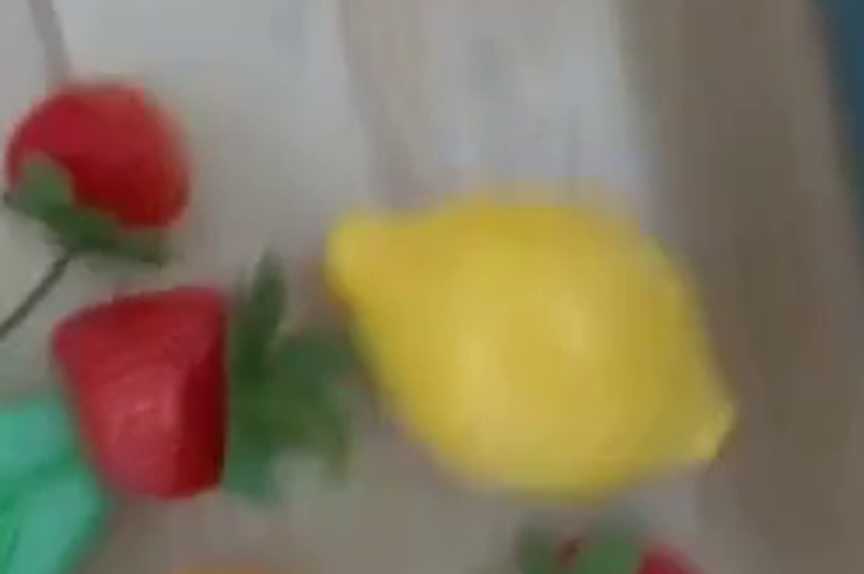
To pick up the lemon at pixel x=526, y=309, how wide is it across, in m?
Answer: 0.045 metres
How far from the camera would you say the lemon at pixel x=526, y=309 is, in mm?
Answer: 156 millimetres
